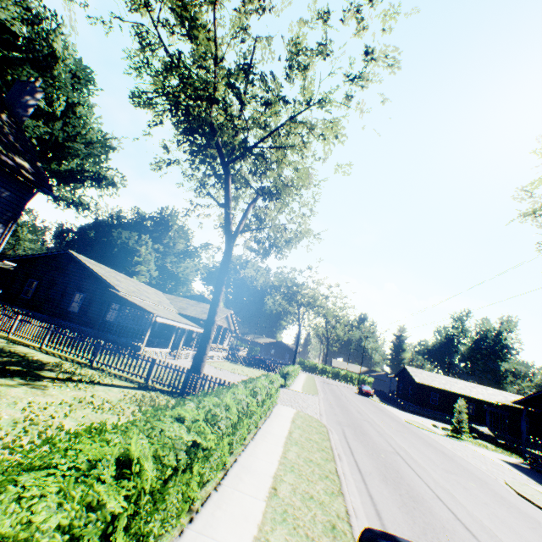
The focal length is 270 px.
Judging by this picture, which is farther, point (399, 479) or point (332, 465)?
point (399, 479)

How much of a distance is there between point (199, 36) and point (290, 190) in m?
12.4

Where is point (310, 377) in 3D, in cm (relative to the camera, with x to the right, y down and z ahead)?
(791, 2136, 5447)

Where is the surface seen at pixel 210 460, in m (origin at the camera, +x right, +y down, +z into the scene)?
(-1.23, 3.84, 5.50)

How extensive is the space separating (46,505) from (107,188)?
162ft

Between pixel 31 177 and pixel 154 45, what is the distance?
34.8ft

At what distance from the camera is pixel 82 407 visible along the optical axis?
8719 millimetres

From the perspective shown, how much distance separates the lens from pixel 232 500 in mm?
5816

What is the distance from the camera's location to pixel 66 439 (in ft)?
21.6

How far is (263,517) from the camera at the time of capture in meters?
5.52

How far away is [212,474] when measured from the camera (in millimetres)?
5852

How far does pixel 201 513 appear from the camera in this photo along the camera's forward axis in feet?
16.8

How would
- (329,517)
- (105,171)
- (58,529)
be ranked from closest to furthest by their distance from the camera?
(58,529) → (329,517) → (105,171)

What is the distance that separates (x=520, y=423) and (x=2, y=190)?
156ft

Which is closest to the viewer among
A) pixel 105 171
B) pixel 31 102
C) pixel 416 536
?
pixel 416 536

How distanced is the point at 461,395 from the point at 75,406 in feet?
164

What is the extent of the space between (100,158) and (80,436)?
53.2 meters

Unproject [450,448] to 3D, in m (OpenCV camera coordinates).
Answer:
(12.91, 12.73, 19.44)

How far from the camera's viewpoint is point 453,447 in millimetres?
19922

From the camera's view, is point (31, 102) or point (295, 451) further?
point (31, 102)

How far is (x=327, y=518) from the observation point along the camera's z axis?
240 inches

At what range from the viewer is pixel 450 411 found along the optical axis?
40.6 metres

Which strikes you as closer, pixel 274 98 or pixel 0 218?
pixel 0 218
